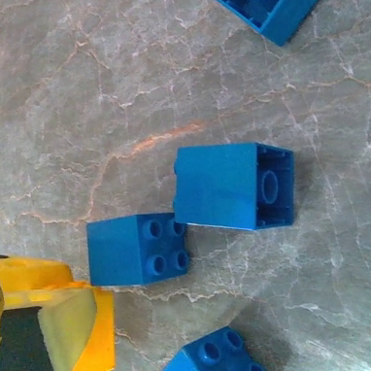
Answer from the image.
The gripper should point straight at the low blue brick @ 214,365. How far must it move in each in-plane direction, in cm? Return JSON. Positive means right and down.
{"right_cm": 0.8, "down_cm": 6.7}

Project the fingertip-to-low blue brick @ 214,365 vector onto the approach axis: how long is it, in cm? Return JSON.
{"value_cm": 2.9}

